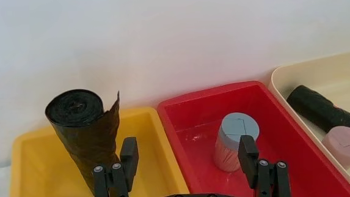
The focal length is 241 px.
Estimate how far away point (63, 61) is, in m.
0.265
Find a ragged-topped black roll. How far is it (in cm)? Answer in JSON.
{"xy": [84, 131], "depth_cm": 20.2}
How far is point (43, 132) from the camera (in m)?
0.309
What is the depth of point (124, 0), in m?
0.247
